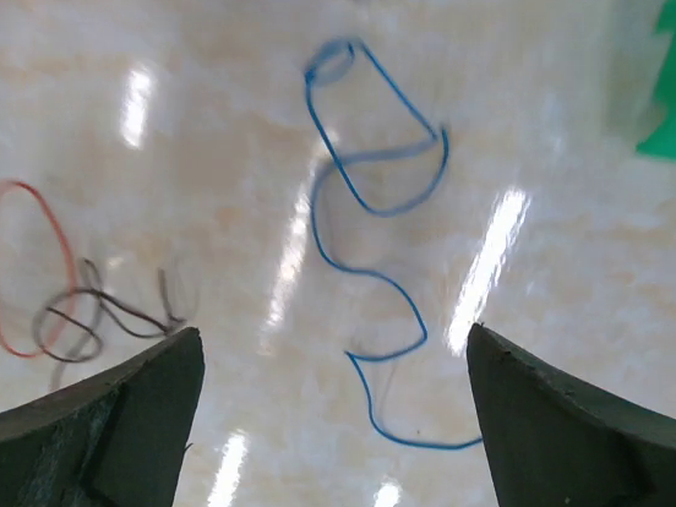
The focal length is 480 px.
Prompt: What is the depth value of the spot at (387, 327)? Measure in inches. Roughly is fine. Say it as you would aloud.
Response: ten inches

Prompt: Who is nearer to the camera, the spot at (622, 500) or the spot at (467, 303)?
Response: the spot at (622, 500)

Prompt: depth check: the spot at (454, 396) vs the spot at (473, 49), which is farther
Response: the spot at (454, 396)

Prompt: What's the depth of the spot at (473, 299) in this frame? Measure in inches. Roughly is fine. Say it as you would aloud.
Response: ten inches

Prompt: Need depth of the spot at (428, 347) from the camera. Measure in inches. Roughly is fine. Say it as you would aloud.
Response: ten inches

